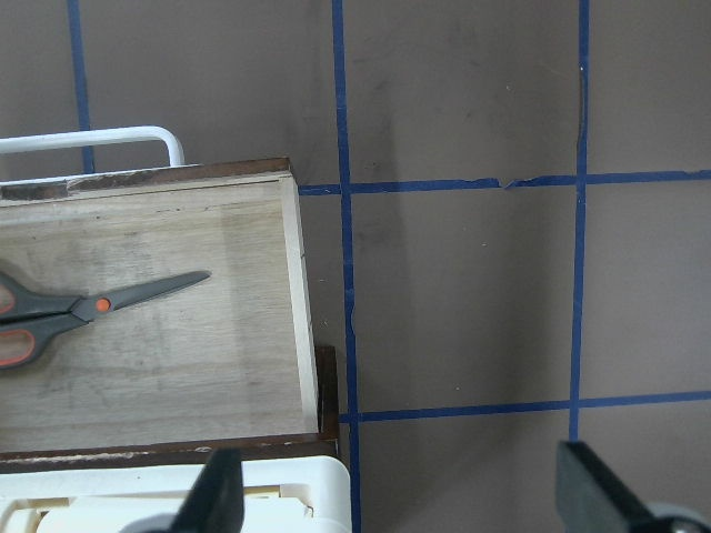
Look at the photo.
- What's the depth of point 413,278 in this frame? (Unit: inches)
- ~20.4 in
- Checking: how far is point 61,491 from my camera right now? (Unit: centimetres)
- ~29.1 cm
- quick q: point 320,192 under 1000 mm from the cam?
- yep
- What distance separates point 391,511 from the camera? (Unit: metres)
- ~0.553 m
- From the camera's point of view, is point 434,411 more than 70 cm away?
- nope
